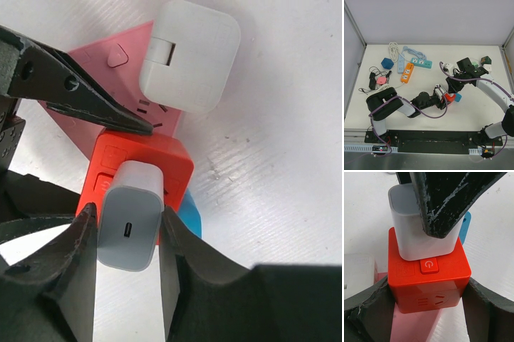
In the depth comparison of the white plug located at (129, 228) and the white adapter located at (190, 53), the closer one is the white plug.
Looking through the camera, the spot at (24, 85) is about 0.131 m away.
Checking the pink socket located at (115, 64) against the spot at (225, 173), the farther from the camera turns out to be the spot at (225, 173).
